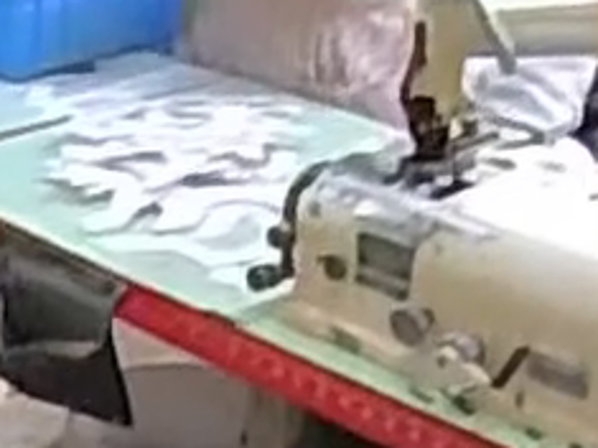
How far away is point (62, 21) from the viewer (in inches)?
78.11

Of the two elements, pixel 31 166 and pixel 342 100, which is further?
pixel 342 100

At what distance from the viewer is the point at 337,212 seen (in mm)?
1406

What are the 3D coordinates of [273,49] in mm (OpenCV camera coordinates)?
(-30, -202, 1993)

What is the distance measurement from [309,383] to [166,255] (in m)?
0.220

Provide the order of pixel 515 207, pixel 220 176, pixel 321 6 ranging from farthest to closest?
pixel 321 6, pixel 220 176, pixel 515 207

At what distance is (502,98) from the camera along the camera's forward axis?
226.5 centimetres

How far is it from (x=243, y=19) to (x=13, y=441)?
0.859 metres

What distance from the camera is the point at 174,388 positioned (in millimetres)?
2087

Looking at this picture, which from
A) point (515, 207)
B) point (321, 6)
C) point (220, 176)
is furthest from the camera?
point (321, 6)

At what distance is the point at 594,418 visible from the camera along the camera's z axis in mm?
1265

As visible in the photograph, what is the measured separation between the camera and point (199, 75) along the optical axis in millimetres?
2012

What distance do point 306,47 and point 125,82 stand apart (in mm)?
214

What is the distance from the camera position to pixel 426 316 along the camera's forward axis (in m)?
1.347

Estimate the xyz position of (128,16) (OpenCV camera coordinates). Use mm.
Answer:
(-207, -252, 2088)

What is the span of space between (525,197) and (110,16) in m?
0.813

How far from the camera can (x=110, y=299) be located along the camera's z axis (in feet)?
5.034

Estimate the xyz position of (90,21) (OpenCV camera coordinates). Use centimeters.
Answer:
(-24.6, -23.8, 202.3)

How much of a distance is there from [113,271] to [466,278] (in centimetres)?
36.0

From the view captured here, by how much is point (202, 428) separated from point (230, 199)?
20.68 inches

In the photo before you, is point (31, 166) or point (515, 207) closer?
point (515, 207)

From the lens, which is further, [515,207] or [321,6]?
[321,6]

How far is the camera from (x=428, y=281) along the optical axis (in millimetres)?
1346
